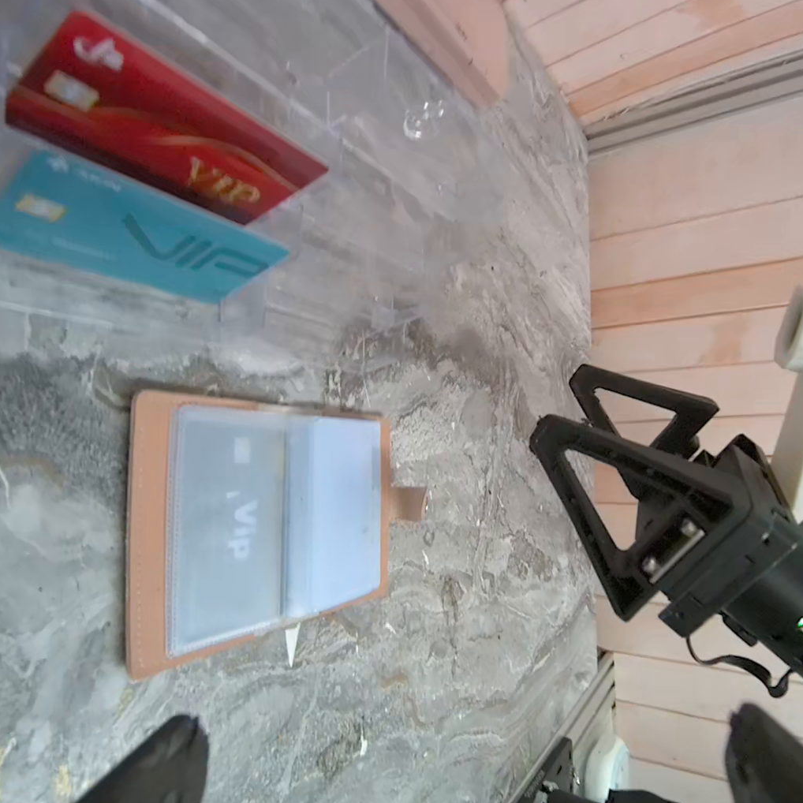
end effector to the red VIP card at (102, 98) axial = 110 mm
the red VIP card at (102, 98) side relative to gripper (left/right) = Left
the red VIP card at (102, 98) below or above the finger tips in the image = Above
